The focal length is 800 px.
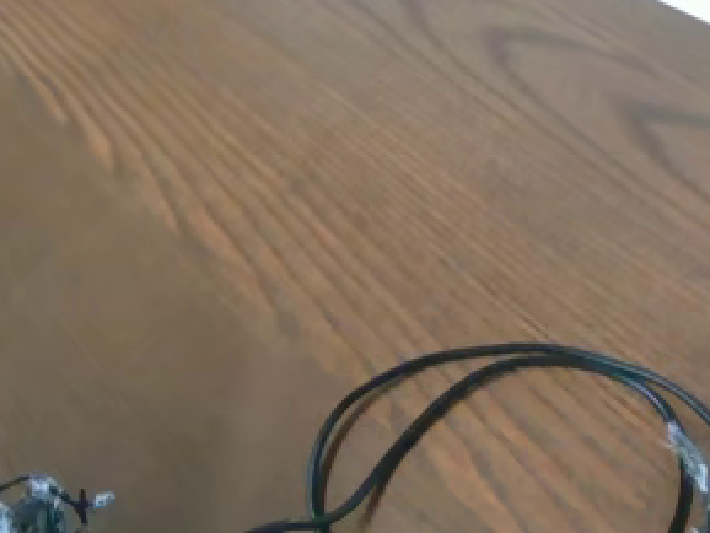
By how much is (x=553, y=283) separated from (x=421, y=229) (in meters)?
0.08

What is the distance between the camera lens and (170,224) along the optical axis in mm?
462

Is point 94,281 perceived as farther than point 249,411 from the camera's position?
Yes

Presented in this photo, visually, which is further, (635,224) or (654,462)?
(635,224)

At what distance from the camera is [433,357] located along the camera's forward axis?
0.39 m

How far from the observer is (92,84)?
1.804 ft

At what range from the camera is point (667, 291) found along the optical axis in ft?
1.30

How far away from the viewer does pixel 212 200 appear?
1.544 feet

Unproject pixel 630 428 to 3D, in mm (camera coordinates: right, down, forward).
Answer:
(124, 73, 355)

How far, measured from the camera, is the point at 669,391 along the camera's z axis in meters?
0.36

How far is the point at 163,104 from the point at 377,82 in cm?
14.2

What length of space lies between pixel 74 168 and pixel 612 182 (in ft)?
1.06

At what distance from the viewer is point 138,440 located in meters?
0.38

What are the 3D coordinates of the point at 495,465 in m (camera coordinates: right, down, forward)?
(0.062, 0.088, 0.352)

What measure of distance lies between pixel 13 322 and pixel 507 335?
0.860 feet

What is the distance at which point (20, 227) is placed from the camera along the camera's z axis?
47.3 cm

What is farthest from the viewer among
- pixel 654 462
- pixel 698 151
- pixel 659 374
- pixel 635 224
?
pixel 698 151

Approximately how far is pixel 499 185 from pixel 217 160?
0.17 meters

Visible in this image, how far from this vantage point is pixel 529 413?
1.197ft

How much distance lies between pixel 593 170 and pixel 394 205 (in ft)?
0.38

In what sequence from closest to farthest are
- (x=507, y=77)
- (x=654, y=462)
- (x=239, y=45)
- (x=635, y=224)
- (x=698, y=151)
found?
(x=654, y=462), (x=635, y=224), (x=698, y=151), (x=507, y=77), (x=239, y=45)

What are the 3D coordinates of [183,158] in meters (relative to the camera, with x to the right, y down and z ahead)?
(-0.106, -0.067, 0.495)

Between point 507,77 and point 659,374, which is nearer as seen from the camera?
point 659,374
